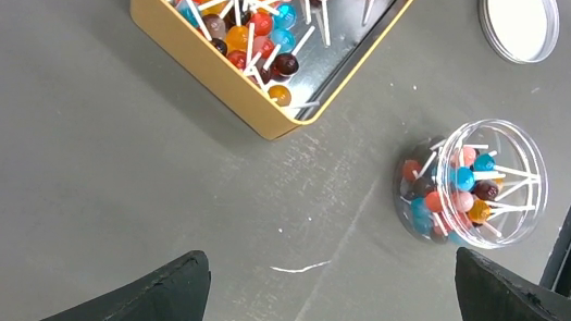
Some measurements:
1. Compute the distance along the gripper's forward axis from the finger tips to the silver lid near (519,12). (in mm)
286 mm or so.
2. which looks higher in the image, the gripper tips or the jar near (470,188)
The jar near (470,188) is higher in the image.
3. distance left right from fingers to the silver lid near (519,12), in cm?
Just about 16.4 cm right.
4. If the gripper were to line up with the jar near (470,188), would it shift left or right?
The answer is right.
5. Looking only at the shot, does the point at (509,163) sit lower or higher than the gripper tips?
The point at (509,163) is higher in the shot.
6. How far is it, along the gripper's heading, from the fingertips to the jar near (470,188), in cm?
The jar near (470,188) is 11.2 cm ahead.
